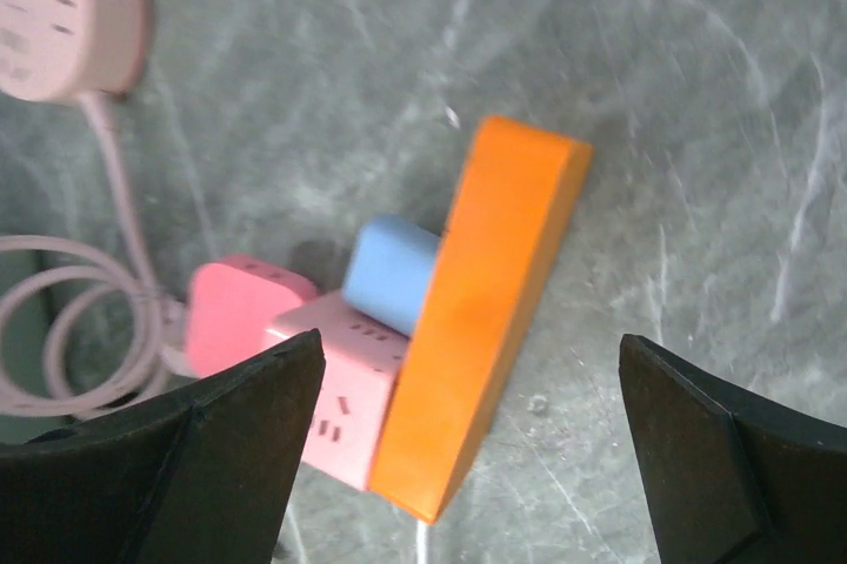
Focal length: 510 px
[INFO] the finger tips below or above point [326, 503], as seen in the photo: Above.
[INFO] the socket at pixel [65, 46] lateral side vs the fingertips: Left.
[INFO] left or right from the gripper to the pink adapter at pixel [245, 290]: Left.
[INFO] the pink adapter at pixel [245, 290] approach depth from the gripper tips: 0.060m.
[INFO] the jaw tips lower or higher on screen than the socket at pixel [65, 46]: Lower.
